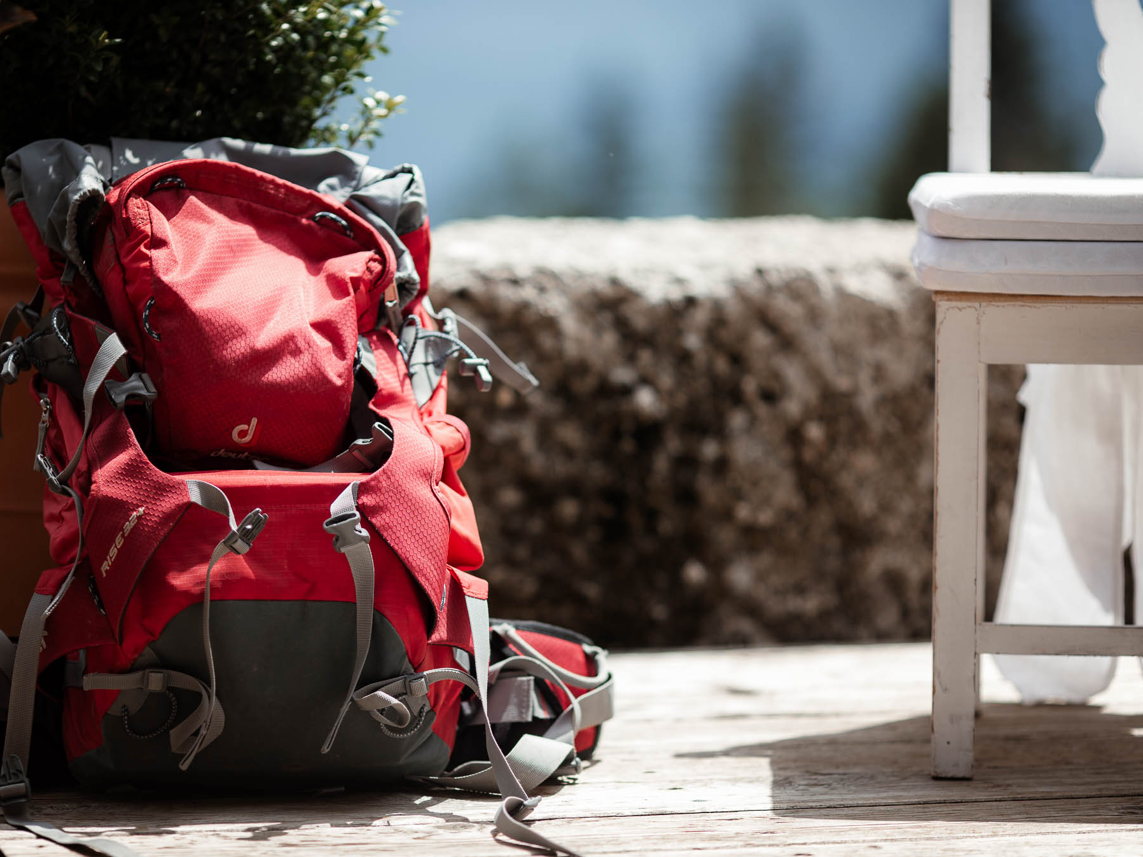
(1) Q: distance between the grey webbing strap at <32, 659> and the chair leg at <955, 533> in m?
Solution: 0.75 meters
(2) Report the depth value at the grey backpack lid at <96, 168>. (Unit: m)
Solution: 1.54 meters
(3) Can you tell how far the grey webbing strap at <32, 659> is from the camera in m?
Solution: 1.40 meters
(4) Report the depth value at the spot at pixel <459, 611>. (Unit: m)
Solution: 1.45 meters
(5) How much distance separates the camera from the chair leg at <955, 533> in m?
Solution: 1.53 meters
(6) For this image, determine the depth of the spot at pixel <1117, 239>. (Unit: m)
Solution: 1.50 meters
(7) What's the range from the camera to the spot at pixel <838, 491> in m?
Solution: 2.24 meters
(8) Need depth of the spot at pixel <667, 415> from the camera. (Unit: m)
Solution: 2.19 meters
